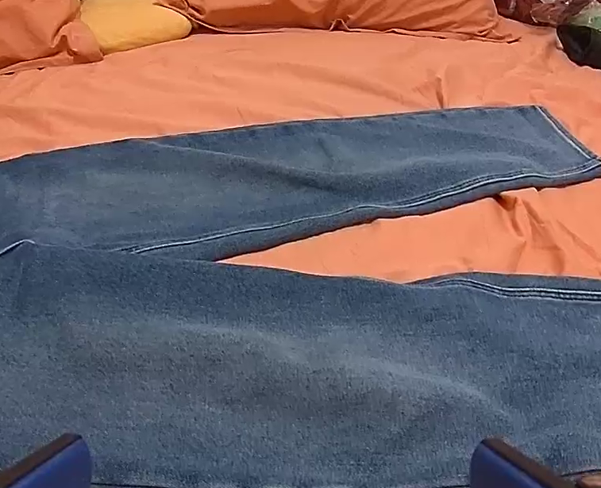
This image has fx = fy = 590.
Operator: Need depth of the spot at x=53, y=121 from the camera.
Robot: Maybe 30.4 in.
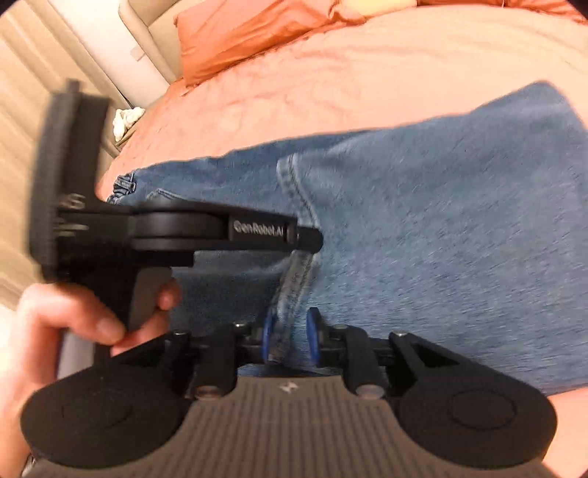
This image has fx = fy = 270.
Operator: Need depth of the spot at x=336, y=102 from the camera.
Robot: Maybe 13.2 in.
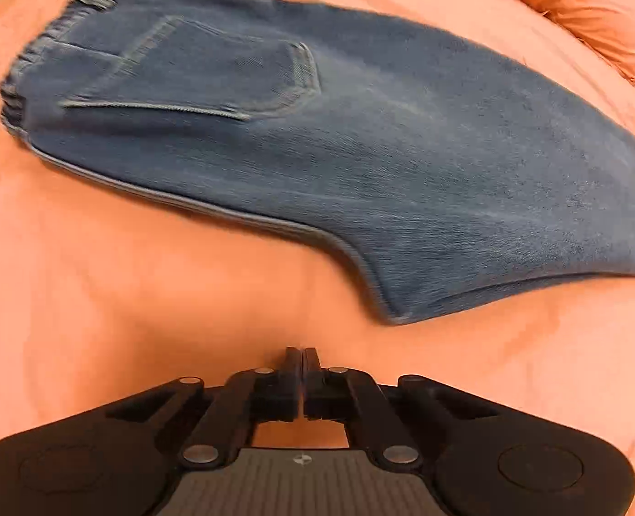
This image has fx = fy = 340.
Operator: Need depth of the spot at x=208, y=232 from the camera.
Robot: Maybe 6.6 in.
